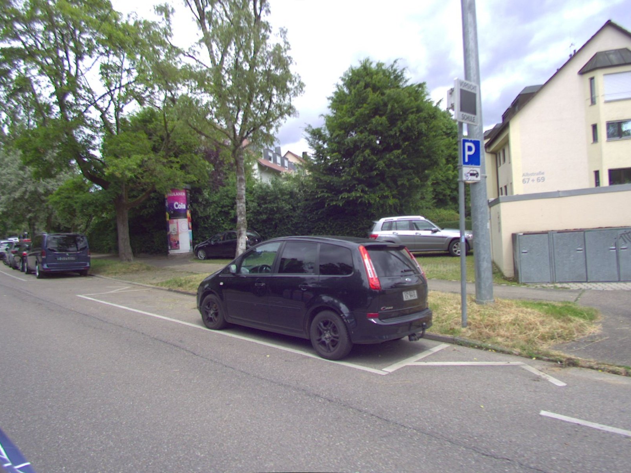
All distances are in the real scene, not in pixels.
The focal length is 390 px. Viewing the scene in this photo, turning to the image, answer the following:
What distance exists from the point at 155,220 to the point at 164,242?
146 cm

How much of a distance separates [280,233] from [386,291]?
1979cm

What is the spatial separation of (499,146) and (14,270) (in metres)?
33.0

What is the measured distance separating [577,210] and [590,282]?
6.23 feet

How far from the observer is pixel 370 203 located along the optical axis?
23057 mm

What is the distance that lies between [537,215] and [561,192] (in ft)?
2.58

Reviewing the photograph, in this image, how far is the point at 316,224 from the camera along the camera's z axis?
24246 millimetres

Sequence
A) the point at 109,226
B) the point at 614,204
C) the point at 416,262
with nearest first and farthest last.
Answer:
the point at 416,262 → the point at 614,204 → the point at 109,226

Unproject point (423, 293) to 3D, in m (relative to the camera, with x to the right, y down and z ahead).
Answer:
(1.45, 0.75, 5.37)

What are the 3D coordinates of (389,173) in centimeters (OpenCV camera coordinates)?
(418, -347, 2242)

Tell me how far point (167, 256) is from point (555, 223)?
22.3 meters

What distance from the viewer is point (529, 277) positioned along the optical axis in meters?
9.87

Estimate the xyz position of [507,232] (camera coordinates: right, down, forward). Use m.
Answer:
(5.17, -0.11, 10.78)

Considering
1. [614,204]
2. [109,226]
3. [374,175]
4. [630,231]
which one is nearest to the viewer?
[630,231]

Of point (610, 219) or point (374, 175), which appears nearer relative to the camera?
point (610, 219)

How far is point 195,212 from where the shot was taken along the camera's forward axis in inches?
989

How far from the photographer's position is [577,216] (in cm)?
1029

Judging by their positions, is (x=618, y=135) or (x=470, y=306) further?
(x=618, y=135)

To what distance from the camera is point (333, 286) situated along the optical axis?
16.5 feet

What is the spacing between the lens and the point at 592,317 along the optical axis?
6.38 m

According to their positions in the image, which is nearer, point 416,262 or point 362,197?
point 416,262

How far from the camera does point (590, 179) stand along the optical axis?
2417 cm

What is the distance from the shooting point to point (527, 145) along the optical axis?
2503 cm
